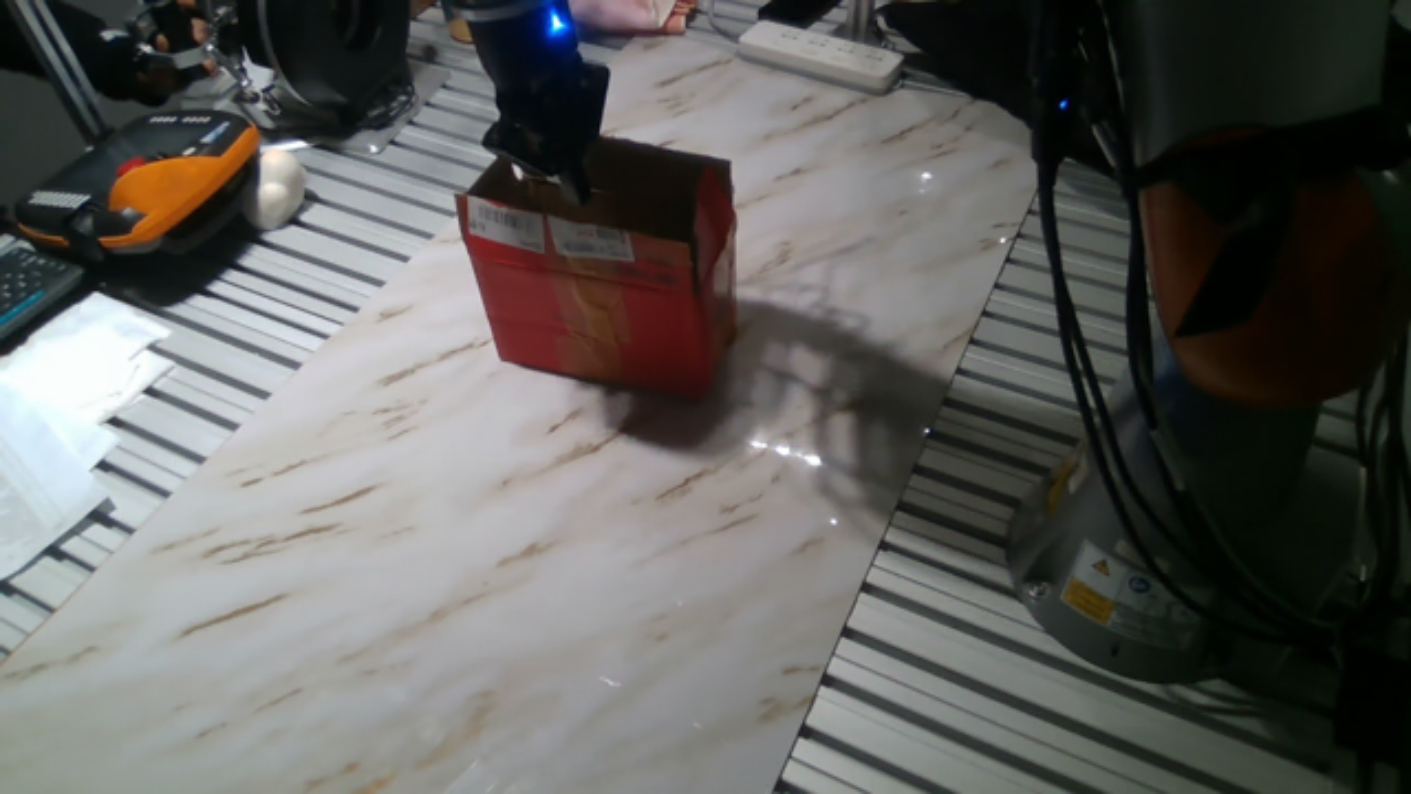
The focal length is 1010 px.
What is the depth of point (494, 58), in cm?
72.4
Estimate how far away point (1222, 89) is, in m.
0.467
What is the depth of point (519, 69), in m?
0.724
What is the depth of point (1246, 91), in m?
0.462
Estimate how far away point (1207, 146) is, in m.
0.479
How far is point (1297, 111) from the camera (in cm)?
45.5
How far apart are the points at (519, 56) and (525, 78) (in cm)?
2.5
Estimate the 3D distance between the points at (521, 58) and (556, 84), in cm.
5.3
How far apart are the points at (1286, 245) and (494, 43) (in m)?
0.515
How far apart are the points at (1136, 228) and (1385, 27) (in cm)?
13.4
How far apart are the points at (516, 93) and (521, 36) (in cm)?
4.6
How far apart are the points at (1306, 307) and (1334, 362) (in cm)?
3.2
